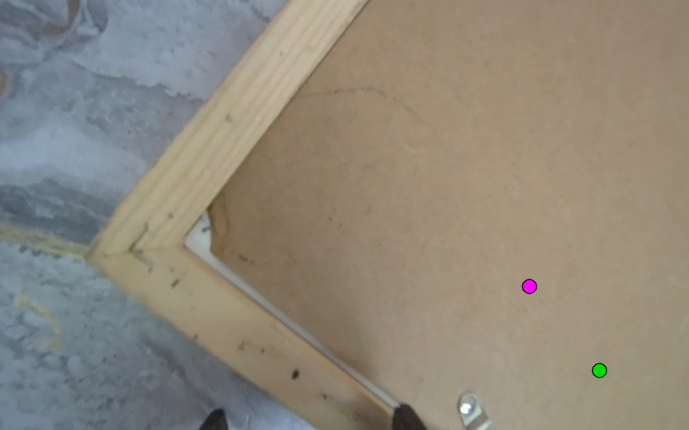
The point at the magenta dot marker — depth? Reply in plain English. Maybe 13.3 cm.
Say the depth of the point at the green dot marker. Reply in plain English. Somewhere near 14.4 cm.
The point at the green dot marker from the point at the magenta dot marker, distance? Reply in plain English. That's roughly 4.6 cm.
